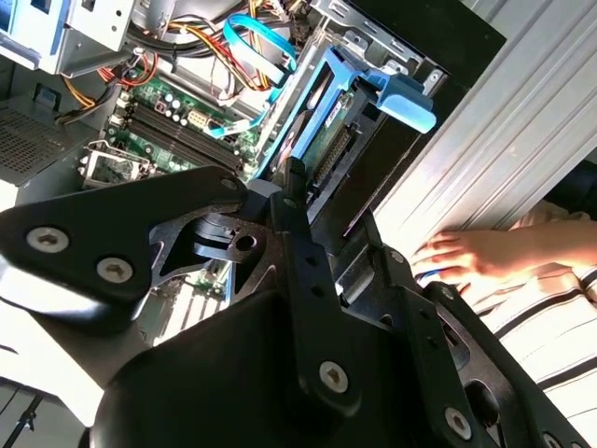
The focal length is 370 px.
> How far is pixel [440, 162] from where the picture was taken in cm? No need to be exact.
46
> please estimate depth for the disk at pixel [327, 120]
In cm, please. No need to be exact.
15
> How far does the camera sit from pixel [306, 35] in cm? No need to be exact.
35
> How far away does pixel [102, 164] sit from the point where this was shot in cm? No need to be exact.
43
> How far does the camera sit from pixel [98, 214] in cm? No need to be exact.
8
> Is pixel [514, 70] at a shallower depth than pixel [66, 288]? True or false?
false
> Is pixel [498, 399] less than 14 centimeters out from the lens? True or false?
true
